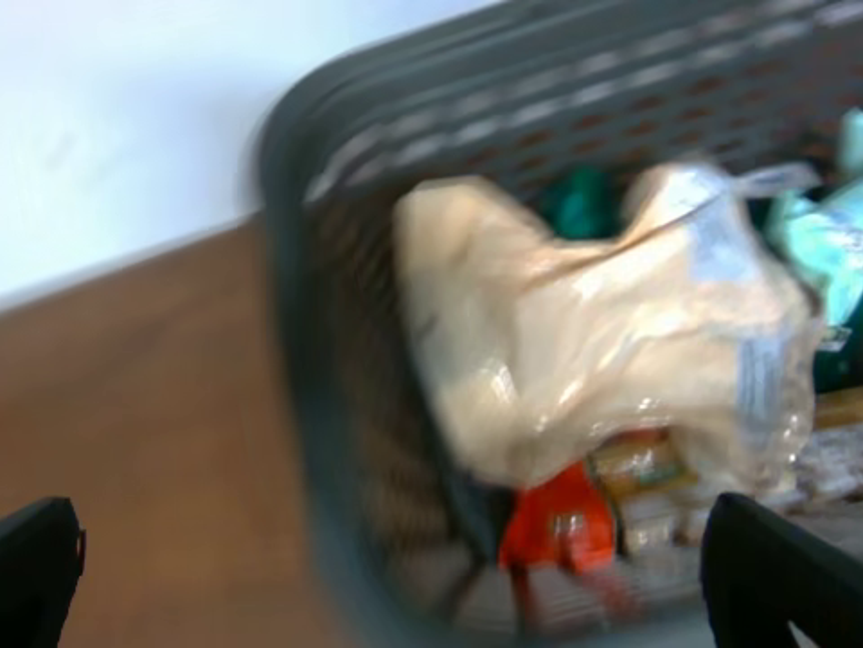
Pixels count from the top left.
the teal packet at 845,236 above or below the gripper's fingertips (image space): Above.
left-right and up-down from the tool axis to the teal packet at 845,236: 11.4 in to the right, 1.2 in down.
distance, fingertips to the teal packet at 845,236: 15.3 in.
